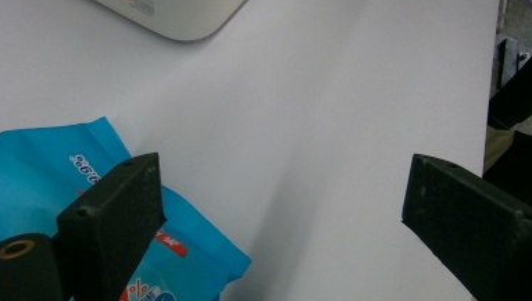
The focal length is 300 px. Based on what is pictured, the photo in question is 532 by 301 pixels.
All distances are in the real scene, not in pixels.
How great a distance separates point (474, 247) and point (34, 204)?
136 millimetres

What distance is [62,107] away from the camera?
0.188 meters

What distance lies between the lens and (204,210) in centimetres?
17.8

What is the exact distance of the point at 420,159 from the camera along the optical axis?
9.4cm

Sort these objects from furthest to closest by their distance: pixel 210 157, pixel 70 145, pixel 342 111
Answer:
pixel 342 111
pixel 210 157
pixel 70 145

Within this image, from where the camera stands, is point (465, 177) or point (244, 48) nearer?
point (465, 177)

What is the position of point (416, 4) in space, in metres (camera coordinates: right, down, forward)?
(0.139, -0.136, 0.282)

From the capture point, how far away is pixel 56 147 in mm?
128

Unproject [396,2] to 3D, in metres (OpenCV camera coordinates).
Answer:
(0.120, -0.137, 0.279)

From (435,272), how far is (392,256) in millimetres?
28

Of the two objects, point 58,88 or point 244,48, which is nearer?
point 58,88

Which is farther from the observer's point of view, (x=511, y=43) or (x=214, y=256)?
(x=511, y=43)

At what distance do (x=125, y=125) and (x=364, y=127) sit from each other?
164 millimetres

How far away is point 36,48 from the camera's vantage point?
20.1cm

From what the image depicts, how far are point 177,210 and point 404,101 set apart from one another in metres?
0.187

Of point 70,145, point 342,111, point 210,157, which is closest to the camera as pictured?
point 70,145

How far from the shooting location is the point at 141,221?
0.080 m

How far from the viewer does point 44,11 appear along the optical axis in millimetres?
214

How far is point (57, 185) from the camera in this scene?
113 millimetres

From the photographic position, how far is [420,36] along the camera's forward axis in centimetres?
26.6

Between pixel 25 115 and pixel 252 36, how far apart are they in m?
0.164

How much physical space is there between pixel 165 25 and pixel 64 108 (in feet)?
0.279

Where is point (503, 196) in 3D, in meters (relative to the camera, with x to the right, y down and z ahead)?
(0.056, 0.011, 0.072)
